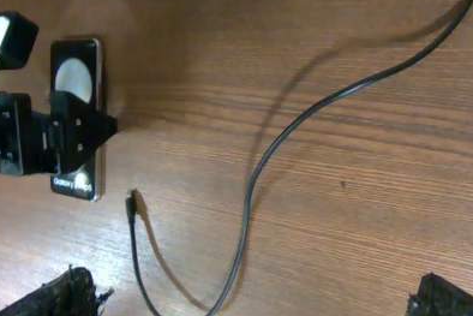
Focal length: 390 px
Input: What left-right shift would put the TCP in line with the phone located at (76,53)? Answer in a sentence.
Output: The arm's lateral step to align the jaws with the phone located at (76,53) is 187 millimetres left.
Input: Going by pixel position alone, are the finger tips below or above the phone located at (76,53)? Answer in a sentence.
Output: In the picture, the finger tips are below the phone located at (76,53).
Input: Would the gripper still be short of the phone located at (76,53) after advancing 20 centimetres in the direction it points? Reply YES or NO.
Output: YES
